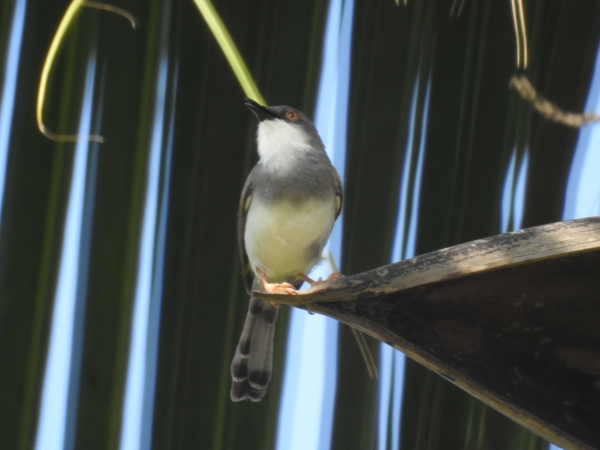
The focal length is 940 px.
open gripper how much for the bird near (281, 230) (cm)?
Roughly 3.3 cm.
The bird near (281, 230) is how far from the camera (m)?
Roughly 0.346 m.
